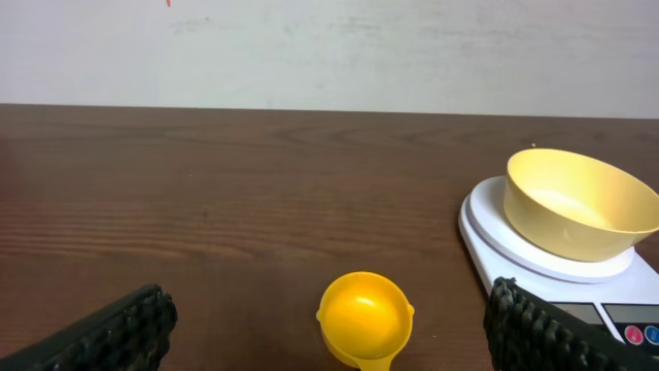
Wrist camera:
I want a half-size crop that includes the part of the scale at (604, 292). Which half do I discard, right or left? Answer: Left.
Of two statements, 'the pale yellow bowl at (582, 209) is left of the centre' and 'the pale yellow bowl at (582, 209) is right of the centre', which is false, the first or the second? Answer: The first.
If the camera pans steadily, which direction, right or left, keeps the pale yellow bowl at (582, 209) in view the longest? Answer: Right.
